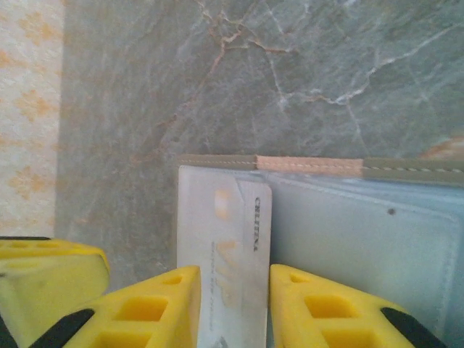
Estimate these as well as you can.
Which way in the onboard image, up or down, gets the tool pointing at the pale silvery credit card? Answer: up
Along the approach axis only, how far from the fingertips to the pale silvery credit card (inches)? Roughly is fine. Digits only. Answer: 1
